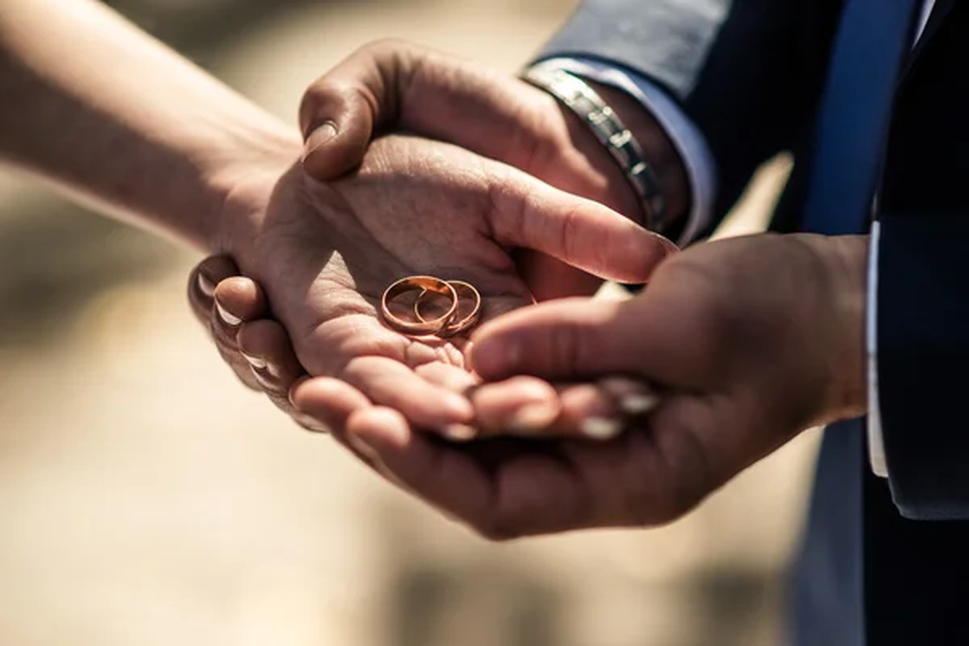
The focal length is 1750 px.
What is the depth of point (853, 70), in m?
0.52
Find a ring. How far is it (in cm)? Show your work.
Location: (422, 323)
Opposite edges: (380, 309), (457, 301)
Span in the image = sqrt((457 - 380)**2 + (309 - 301)**2) = 77 px
Real span ~ 2.3 cm
Distance = focal length * real span / span in the image = 1750 * 2.3 / 77 = 52.3 cm
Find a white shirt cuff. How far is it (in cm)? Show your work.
Location: (872, 360)
Opposite edges: (872, 225), (876, 474)
Span in the image = sqrt((876 - 872)**2 + (474 - 225)**2) = 249 px
Real span ~ 6.3 cm
Distance = focal length * real span / span in the image = 1750 * 6.3 / 249 = 44.3 cm
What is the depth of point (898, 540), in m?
0.49
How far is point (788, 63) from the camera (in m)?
0.56
